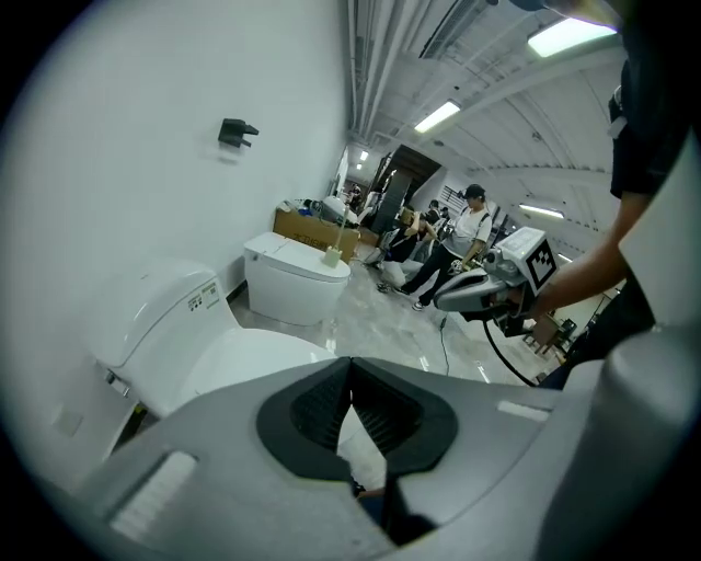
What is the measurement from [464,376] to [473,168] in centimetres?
446.3

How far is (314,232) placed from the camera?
4.992 feet

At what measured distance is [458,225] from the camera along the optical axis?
5.314 feet

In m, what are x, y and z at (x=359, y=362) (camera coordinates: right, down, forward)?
(0.005, 0.055, 0.099)

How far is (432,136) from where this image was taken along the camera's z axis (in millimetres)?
2604

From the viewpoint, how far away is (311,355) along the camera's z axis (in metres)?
0.514

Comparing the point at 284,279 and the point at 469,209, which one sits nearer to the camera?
the point at 284,279

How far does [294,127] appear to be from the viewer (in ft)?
3.453

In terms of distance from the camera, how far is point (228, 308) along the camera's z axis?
494 millimetres

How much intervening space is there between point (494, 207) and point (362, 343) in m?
5.550

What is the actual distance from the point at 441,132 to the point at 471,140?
1.924 feet

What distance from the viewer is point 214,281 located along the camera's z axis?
41.3 cm

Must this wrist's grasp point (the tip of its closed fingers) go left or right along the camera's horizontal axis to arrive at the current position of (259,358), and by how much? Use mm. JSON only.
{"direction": "left", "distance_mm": 283}

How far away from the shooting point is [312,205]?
1548mm

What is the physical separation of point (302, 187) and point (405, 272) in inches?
71.62

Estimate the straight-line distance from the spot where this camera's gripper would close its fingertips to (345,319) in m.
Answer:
1.364

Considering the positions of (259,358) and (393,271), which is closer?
(259,358)

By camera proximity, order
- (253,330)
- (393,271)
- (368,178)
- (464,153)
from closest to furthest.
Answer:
(253,330)
(393,271)
(464,153)
(368,178)

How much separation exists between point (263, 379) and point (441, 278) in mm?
2143

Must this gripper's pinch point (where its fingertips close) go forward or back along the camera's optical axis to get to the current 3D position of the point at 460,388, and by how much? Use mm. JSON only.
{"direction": "back", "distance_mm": 54}

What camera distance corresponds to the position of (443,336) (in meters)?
1.690

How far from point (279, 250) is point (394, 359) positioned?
116.1 cm

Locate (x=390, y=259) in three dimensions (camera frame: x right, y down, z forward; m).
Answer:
(0.557, -0.247, 2.337)

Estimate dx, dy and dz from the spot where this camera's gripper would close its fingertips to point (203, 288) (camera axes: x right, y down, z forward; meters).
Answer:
(-0.427, -0.018, 0.266)

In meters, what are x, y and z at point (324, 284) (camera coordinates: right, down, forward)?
(-0.164, 0.049, 1.000)

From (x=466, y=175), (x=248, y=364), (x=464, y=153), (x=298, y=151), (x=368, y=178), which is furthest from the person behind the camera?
(x=368, y=178)

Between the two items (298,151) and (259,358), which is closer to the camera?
(259,358)
